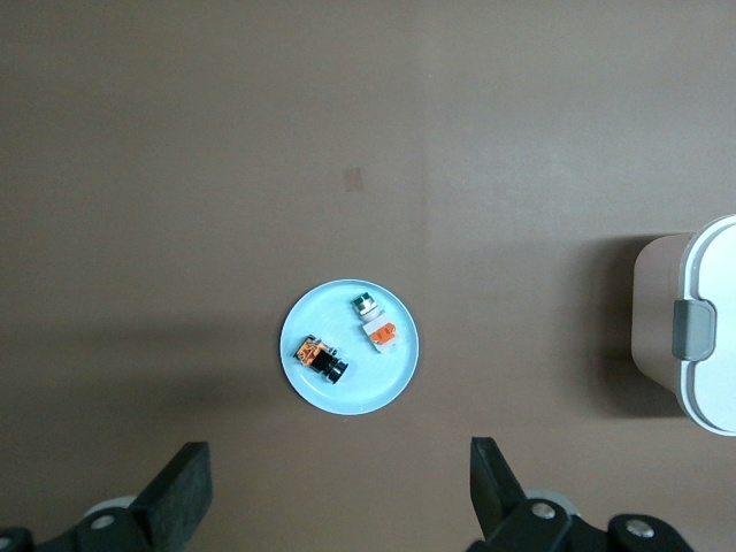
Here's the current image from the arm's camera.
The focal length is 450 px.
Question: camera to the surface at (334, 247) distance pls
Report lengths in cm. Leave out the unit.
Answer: 59.6

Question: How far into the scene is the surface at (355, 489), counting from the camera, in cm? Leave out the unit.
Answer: 62.8

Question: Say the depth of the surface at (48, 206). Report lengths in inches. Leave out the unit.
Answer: 23.0

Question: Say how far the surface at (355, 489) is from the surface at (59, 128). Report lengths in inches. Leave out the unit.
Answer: 24.8

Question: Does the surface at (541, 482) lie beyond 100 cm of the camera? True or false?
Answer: False.

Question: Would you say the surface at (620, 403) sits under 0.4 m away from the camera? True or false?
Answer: False.

